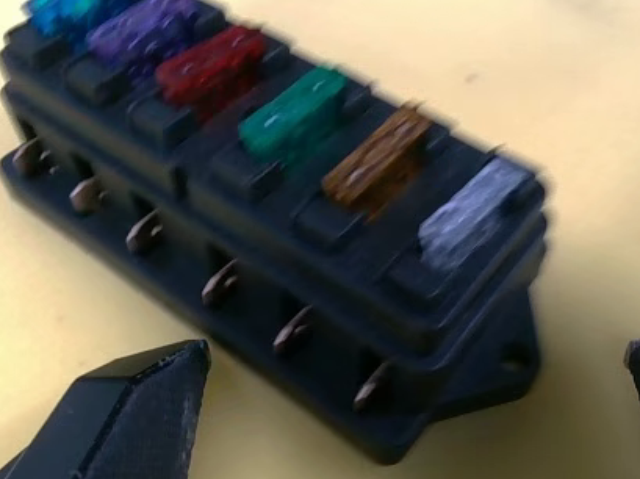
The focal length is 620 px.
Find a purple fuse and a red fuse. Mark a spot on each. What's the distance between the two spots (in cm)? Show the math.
Purple fuse: at (152, 30), depth ~ 10.6 cm
Red fuse: at (215, 71), depth ~ 10.0 cm
Gap across the image ~ 1.6 cm
Depth gap = 10.6 - 10.0 = 0.6 cm
Distance = sqrt(gap across the image**2 + depth gap**2) = sqrt(1.6**2 + 0.6**2) = 1.7 cm
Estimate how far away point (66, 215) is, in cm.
11.5
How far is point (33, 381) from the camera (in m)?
0.106
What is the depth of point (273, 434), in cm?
10.3
